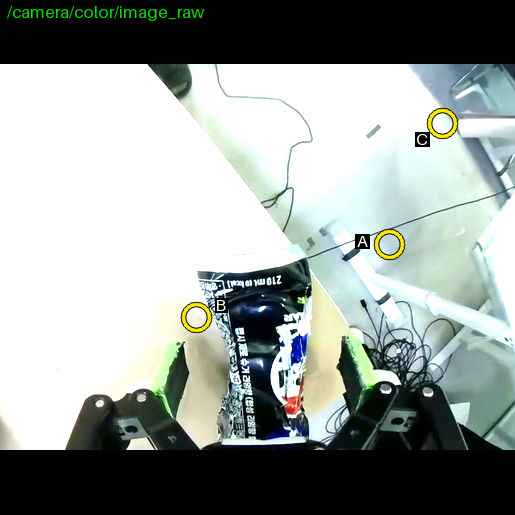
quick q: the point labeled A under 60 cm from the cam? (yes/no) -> No.
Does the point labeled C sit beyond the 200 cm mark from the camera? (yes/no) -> No.
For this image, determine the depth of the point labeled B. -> ~16.5 cm.
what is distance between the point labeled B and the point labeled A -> ~110.9 cm.
